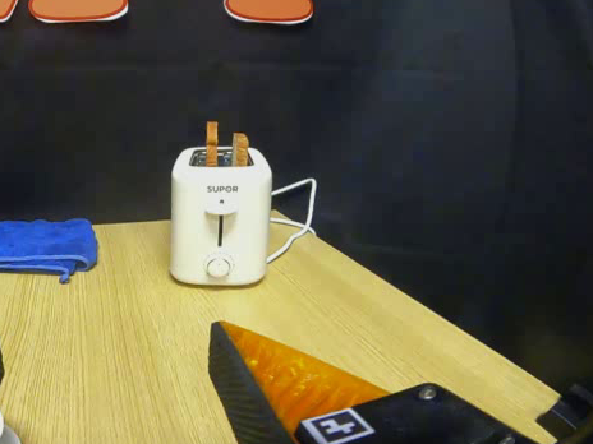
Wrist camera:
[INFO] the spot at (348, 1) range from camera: 26.8 inches
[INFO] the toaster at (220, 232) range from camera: 19.7 inches
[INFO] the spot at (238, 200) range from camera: 19.3 inches
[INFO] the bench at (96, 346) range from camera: 14.6 inches
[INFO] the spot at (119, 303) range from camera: 18.2 inches
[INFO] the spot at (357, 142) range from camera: 31.6 inches
